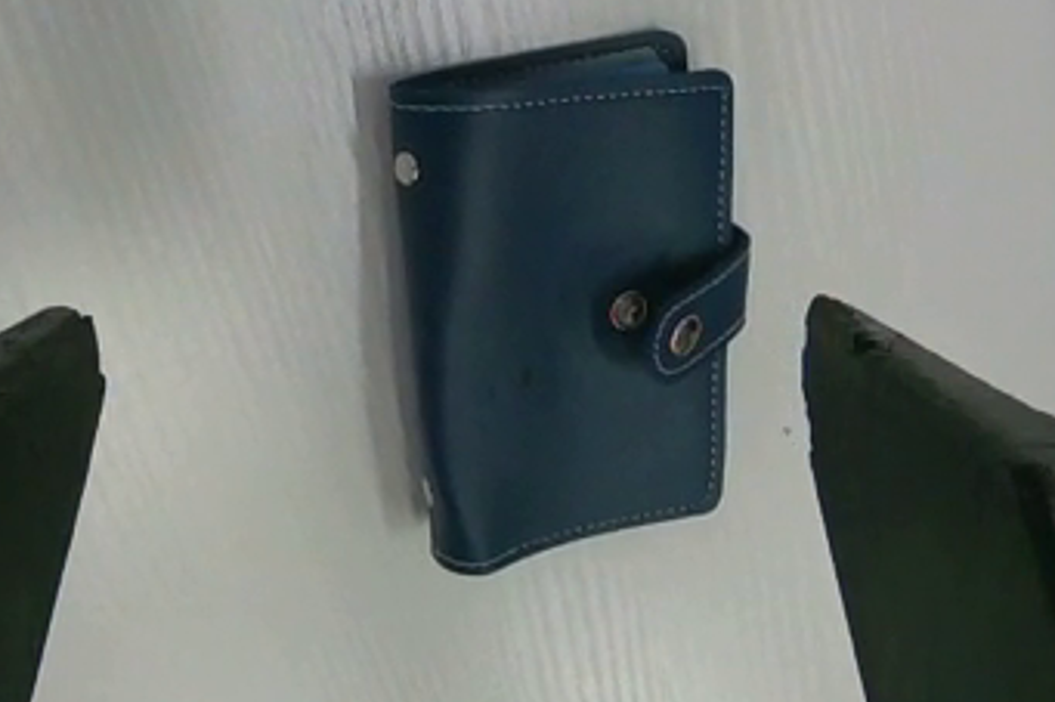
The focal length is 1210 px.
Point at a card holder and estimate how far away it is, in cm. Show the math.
Location: (577, 255)
Endpoints: (554, 51), (603, 530)
Apparent size = √((603 − 554)² + (530 − 51)²) = 481 px
Actual size ≈ 10.7 cm
Distance from the camera = focal length × actual size ÷ apparent size = 1210 × 10.7 ÷ 481 = 26.9 cm
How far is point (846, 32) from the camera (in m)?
0.29
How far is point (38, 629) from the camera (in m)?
0.13
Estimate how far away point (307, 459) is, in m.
0.26
